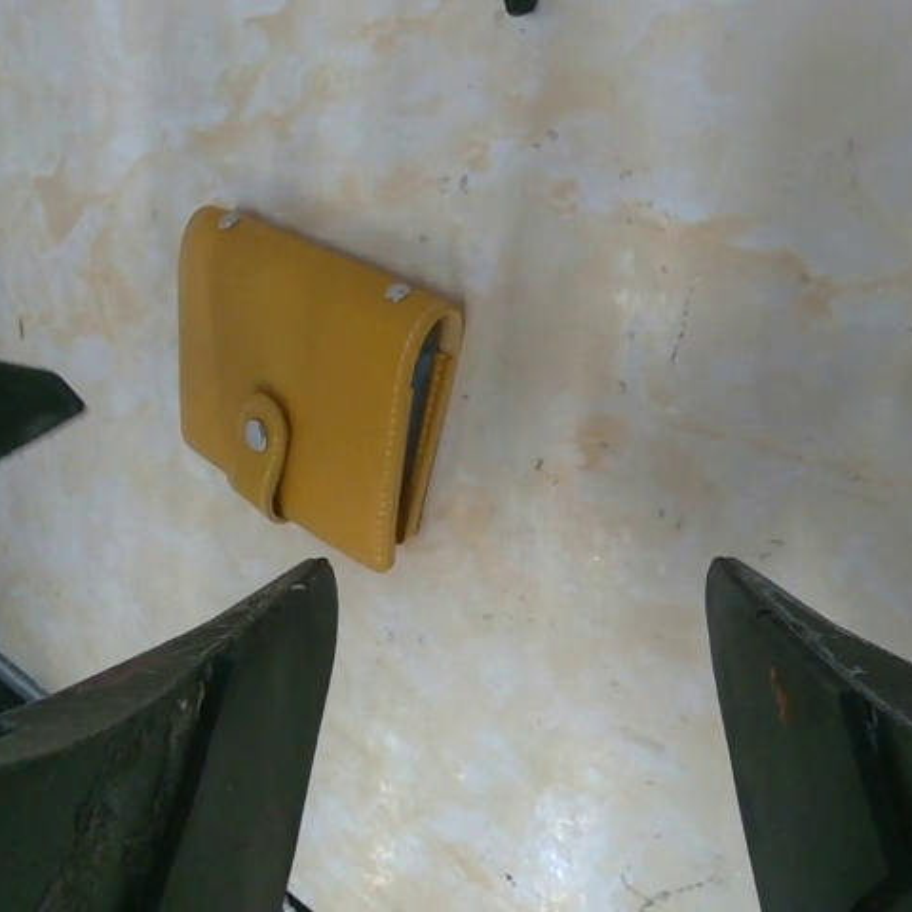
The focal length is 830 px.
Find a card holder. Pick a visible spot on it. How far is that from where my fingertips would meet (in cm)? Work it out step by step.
Where the fingertips would meet: pixel (521, 575), depth ≈ 14.9 cm
Card holder: pixel (308, 390), depth ≈ 22.7 cm
Forward = object depth - fingertip depth = 22.7 - 14.9 = 7.8 cm
Right of the fingertips ≈ -6.1 cm
Down from the fingertips ≈ -4.0 cm
Straight-line distance = sqrt(forward^2 + right^2 + down^2) = sqrt(7.8^2 + (-6.1)^2 + (-4.0)^2) = 10.7 cm
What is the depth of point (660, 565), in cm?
19.4
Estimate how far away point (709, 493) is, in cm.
18.3
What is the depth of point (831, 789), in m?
0.088
